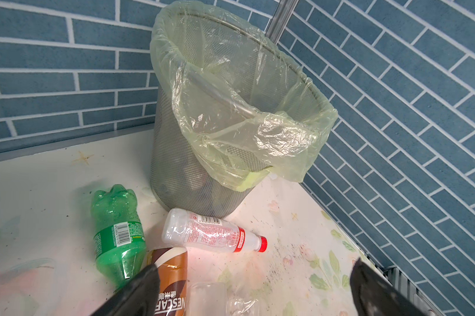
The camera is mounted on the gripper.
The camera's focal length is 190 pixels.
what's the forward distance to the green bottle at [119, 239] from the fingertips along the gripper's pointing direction roughly 139 millimetres
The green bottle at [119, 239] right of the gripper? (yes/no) no
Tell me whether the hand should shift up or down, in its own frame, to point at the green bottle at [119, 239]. down
